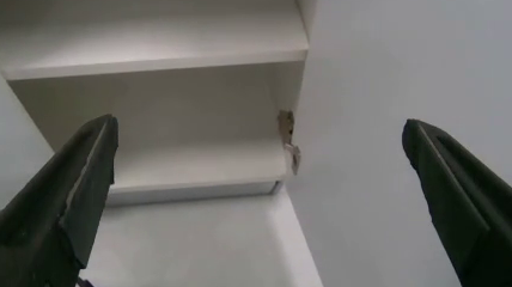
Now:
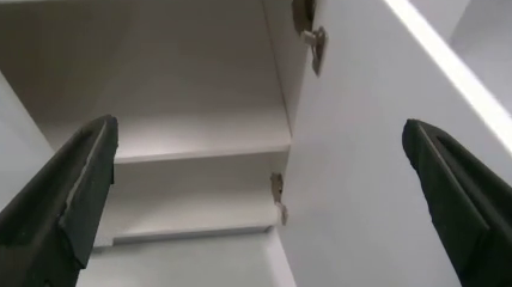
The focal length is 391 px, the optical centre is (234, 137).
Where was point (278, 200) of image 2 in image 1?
[287, 142]
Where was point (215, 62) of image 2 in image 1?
out of view
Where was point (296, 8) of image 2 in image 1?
out of view
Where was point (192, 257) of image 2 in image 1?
[179, 225]
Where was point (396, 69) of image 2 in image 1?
out of view
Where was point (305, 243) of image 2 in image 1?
[326, 191]
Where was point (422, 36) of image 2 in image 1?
out of view
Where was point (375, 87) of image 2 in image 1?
out of view
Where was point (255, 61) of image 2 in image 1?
out of view
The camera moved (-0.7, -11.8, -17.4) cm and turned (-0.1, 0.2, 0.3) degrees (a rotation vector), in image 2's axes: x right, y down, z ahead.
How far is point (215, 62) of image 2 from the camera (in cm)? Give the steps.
Match in image 1: out of view, so can't triangulate
Depth ≈ 74.4 cm
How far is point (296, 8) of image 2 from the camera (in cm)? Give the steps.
Match in image 1: out of view, so can't triangulate
Depth ≈ 46.1 cm
